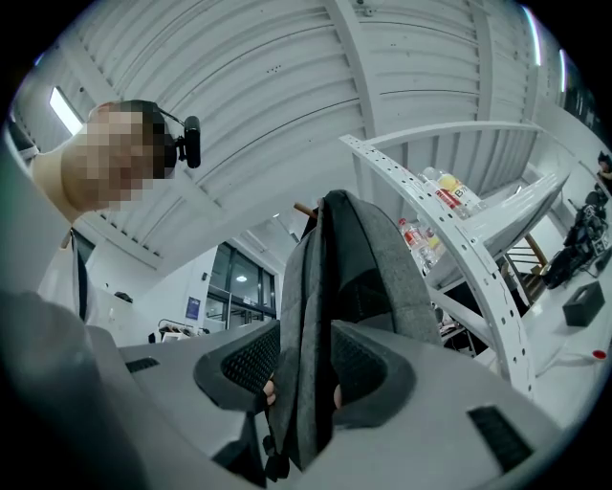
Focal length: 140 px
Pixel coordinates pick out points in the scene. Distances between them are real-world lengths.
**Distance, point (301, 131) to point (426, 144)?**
107.8 centimetres

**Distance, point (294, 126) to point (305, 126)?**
10.4 centimetres

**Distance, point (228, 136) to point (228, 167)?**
30.2 centimetres

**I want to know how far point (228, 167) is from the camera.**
124.9 centimetres

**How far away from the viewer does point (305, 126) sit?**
110.2 centimetres

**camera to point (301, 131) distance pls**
112.8 centimetres

